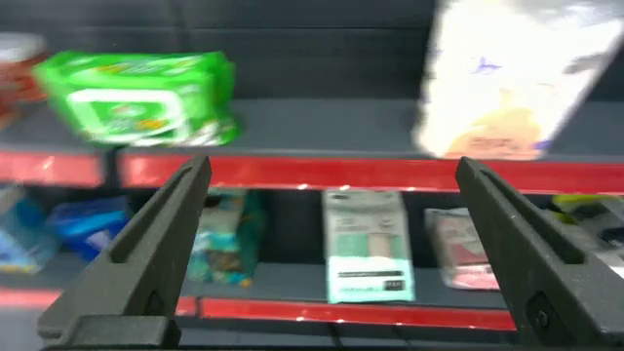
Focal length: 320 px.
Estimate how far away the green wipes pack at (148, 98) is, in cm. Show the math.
Actual span ≈ 19.7 cm
Endpoints: (50, 98), (229, 99)
Span in pixels = √((229 − 50)² + (99 − 98)²) = 179 px
Distance = focal length × actual span ÷ span in pixels = 320 × 19.7 ÷ 179 = 35.2 cm
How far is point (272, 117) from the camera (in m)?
0.46
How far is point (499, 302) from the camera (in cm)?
66.7
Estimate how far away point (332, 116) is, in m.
0.46
